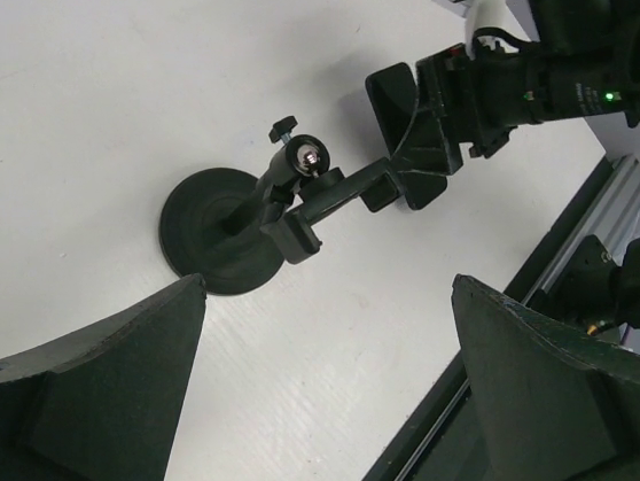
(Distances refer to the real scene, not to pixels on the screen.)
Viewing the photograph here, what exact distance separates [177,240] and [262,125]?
0.468 feet

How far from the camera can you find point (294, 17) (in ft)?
1.565

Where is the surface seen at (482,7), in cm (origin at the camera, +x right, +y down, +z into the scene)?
(13.0, -18.6, 35.1)

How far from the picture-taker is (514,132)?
59.0cm

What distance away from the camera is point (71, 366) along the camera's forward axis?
0.078m

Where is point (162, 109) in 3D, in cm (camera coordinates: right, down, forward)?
(-13.8, -11.4, 39.4)

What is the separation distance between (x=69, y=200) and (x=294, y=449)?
0.883ft

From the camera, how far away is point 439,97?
0.360 meters

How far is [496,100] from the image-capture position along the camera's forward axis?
35.4 cm

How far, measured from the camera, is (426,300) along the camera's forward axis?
47.0 centimetres

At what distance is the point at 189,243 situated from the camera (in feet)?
1.199

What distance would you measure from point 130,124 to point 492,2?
1.033 ft

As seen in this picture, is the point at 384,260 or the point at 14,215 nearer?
the point at 14,215

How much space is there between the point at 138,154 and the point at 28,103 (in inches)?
3.40

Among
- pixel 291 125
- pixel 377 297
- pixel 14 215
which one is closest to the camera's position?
pixel 291 125

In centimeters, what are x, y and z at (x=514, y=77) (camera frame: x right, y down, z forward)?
(14.9, -12.5, 33.7)

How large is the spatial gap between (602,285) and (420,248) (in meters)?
0.224

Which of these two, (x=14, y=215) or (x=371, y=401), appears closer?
(x=14, y=215)

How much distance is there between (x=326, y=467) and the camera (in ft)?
1.272

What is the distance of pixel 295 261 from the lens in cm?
23.7

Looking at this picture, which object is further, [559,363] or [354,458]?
[354,458]

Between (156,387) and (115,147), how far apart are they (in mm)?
310

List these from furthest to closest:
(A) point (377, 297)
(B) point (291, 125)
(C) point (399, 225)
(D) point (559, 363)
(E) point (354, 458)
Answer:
(C) point (399, 225) > (A) point (377, 297) > (E) point (354, 458) > (B) point (291, 125) > (D) point (559, 363)
